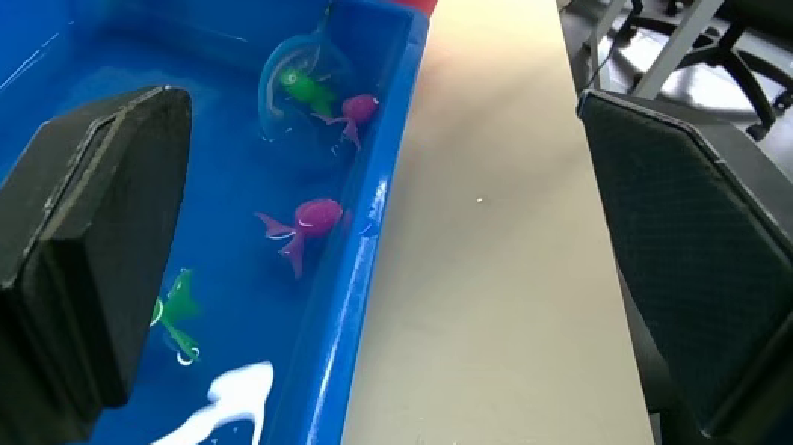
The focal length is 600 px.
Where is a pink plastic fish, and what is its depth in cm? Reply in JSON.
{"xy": [316, 214], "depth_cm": 24.9}
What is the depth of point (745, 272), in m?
0.062
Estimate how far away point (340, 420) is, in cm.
13.9
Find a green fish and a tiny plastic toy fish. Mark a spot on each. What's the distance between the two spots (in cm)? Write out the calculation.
Green fish: at (302, 89), depth: about 30.8 cm
Tiny plastic toy fish: at (178, 305), depth: about 20.9 cm
Gap across the image: about 9.2 cm
Depth gap = 30.8 - 20.9 = 9.9 cm
Straight-line distance = sqrt(gap across the image^2 + depth gap^2) = sqrt(9.2^2 + 9.9^2) = 13.5 cm
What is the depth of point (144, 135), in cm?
7.5
